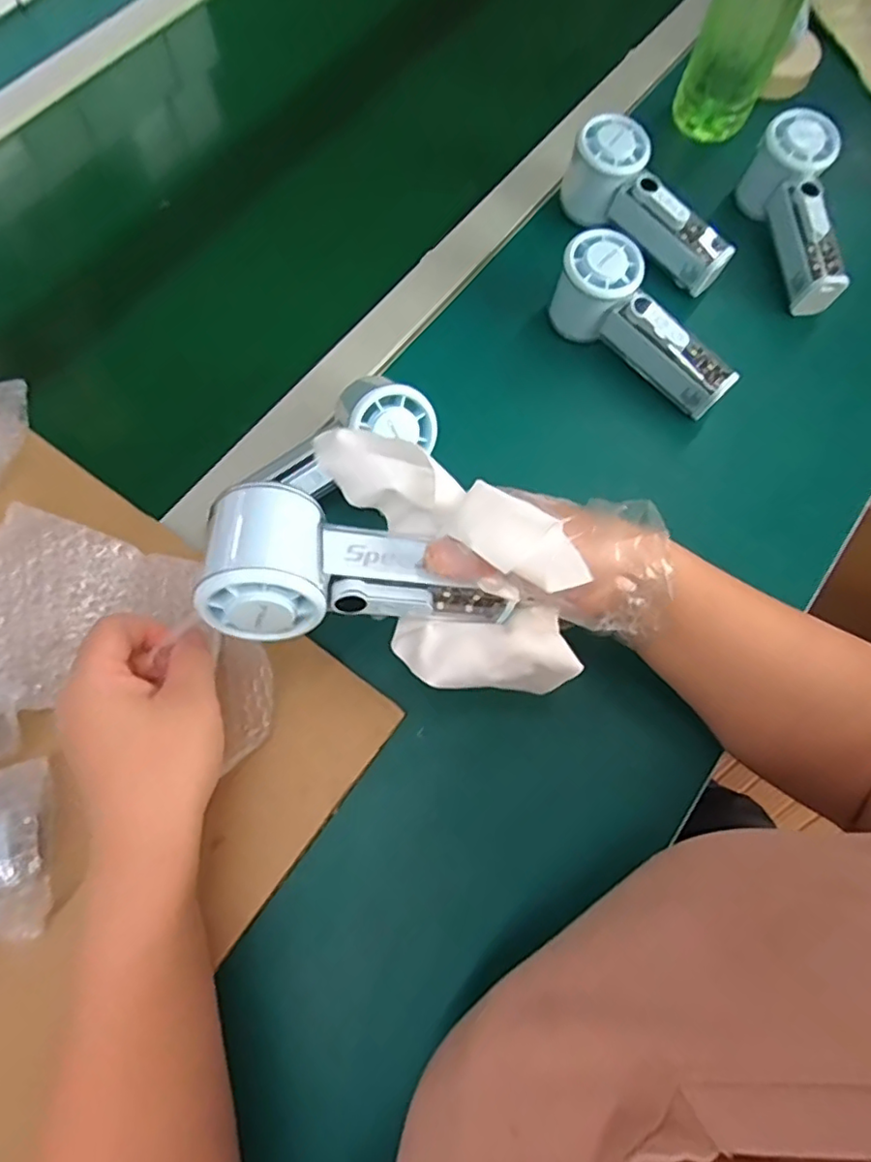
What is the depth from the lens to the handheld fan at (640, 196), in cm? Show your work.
Opposite edges: (573, 151), (735, 252)
Actual span parallel to the image plane ≈ 15.2 cm
Span in the image = √((735 - 573)² + (252 - 151)²) = 191 px
Focal length ≈ 610 px
Depth = focal length · actual span / span in the image = 610 · 15.2 / 191 = 48.5 cm
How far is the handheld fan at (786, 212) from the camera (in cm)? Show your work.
Opposite edges: (787, 109), (798, 317)
Actual span parallel to the image plane ≈ 16.7 cm
Span in the image = √((798 - 787)² + (317 - 109)²) = 208 px
Depth = focal length · actual span / span in the image = 610 · 16.7 / 208 = 49.0 cm
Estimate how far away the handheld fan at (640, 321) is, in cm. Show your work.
Opposite edges: (565, 247), (718, 401)
Actual span parallel to the image plane ≈ 16.3 cm
Span in the image = √((718 - 565)² + (401 - 247)²) = 217 px
Depth = focal length · actual span / span in the image = 610 · 16.3 / 217 = 45.8 cm
